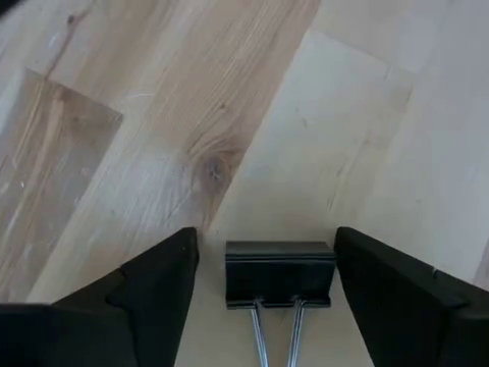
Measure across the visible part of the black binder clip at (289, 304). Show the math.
Physical size ≈ 3.1 cm
Opposite edges: (226, 304), (330, 304)
Size in pixels = 330 − 226 = 104 px
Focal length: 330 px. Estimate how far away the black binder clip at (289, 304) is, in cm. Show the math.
Depth = focal length × physical size / size in pixels = 330 × 3.1 / 104 = 9.8 cm
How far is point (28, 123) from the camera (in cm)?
10.4
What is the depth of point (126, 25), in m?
0.108
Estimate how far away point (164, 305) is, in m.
0.075
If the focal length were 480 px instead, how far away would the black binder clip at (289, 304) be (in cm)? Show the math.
Depth = focal length × physical size / size in pixels = 480 × 3.1 / 104 = 14.3 cm
